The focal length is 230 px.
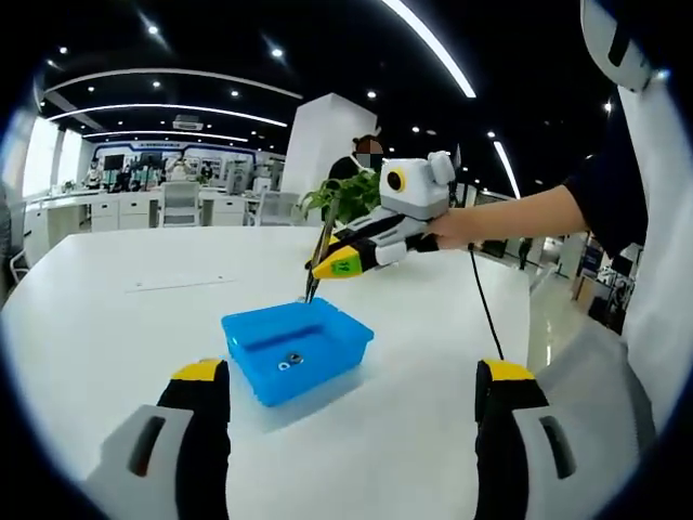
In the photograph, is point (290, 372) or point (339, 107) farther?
point (339, 107)

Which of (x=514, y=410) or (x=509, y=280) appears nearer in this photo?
(x=514, y=410)

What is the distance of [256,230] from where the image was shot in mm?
1007

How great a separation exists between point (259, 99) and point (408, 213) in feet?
15.865

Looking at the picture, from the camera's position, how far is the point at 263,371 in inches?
9.57

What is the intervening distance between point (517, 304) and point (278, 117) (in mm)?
5389

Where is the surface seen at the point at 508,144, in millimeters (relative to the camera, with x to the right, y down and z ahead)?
(2978, -2195, 3164)

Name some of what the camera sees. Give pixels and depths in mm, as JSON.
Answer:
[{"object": "container", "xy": [326, 363], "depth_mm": 242}]

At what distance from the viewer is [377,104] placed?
330.7cm

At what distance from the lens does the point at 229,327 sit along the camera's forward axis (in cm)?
24.8

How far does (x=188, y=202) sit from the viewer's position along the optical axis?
1.965 metres

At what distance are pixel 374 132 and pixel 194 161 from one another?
14.838 ft

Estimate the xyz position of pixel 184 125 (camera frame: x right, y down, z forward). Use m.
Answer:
(-4.143, -3.365, 3.791)

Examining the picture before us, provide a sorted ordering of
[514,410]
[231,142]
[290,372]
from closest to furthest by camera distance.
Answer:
[514,410] < [290,372] < [231,142]

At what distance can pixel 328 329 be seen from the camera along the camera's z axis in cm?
34.9

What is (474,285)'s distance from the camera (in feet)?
2.573

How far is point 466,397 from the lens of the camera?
9.71 inches

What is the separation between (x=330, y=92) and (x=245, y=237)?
11.673ft
